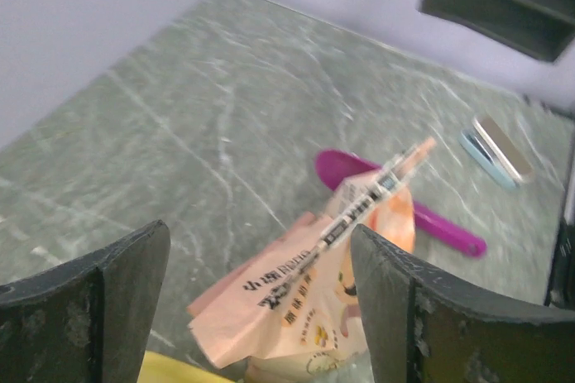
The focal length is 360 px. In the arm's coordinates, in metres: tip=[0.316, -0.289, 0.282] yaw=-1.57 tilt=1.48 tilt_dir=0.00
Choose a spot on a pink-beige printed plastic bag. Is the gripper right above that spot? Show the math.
Pink-beige printed plastic bag: at (299, 337)
Spot straight below the gripper: (259, 307)
Error right in the picture ≈ 0.030 m
Error up in the picture ≈ -0.015 m
Picture right, in the arm's axes = (cos(yaw), sin(yaw)) = (cos(-1.57), sin(-1.57)) = (0.001, -1.000)
Picture up, in the arm's axes = (-sin(yaw), cos(yaw)) = (1.000, 0.001)
Move = error right × picture right + error up × picture up = 0.030 × (0.001, -1.000) + (-0.015) × (1.000, 0.001) = (-0.015, -0.030) m
Target = tip + move = (0.316, -0.289) + (-0.015, -0.030) = (0.301, -0.319) m
Length of the move = √((-0.015)² + (-0.030)²) = 0.034 m
Lined up (within 0.02 m)? 0.034 ≥ 0.02, so no
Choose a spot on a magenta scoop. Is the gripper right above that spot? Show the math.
Magenta scoop: at (339, 165)
Spot straight below the gripper: (259, 307)
Error right in the picture ≈ 0.093 m
Error up in the picture ≈ 0.204 m
Picture right, in the arm's axes = (cos(yaw), sin(yaw)) = (cos(-1.57), sin(-1.57)) = (0.001, -1.000)
Picture up, in the arm's axes = (-sin(yaw), cos(yaw)) = (1.000, 0.001)
Move = error right × picture right + error up × picture up = 0.093 × (0.001, -1.000) + 0.204 × (1.000, 0.001) = (0.204, -0.093) m
Target = tip + move = (0.316, -0.289) + (0.204, -0.093) = (0.520, -0.382) m
Length of the move = √(0.204² + (-0.093)²) = 0.224 m
Lined up (within 0.02 m)? 0.224 ≥ 0.02, so no
